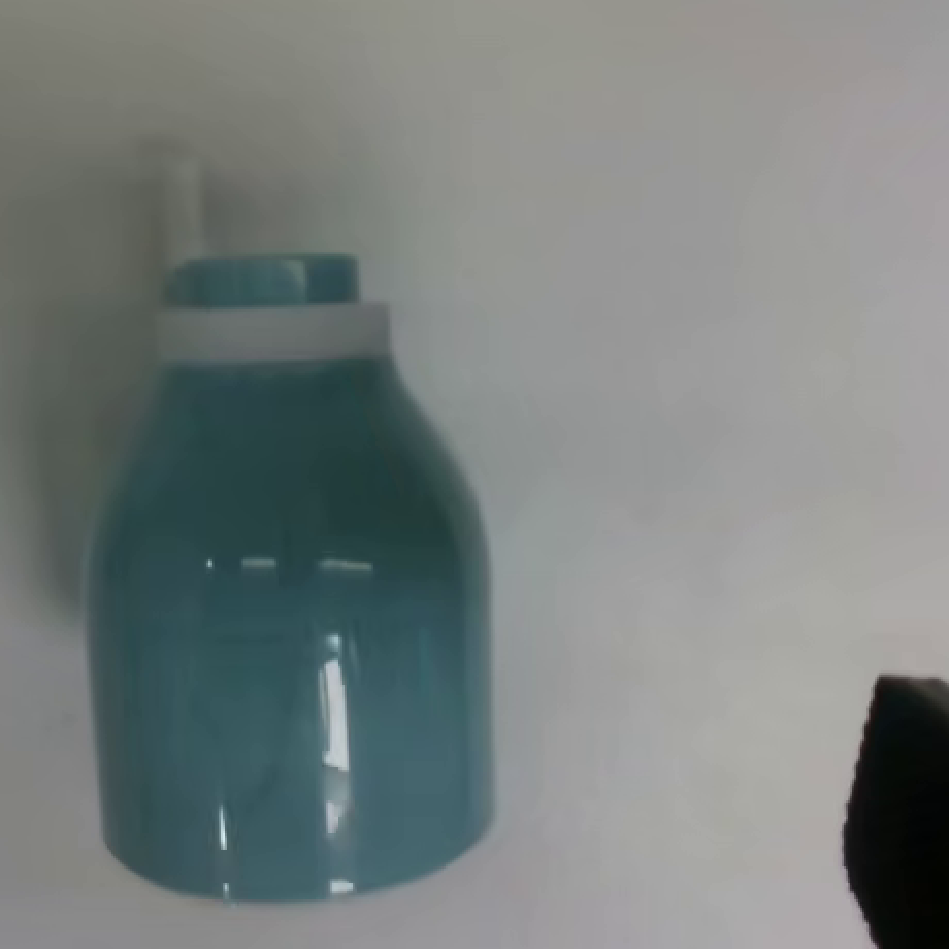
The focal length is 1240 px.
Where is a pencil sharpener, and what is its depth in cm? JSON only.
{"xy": [285, 619], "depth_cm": 16.3}
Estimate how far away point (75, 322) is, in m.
0.245
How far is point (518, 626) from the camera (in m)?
0.254
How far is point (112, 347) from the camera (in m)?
0.246
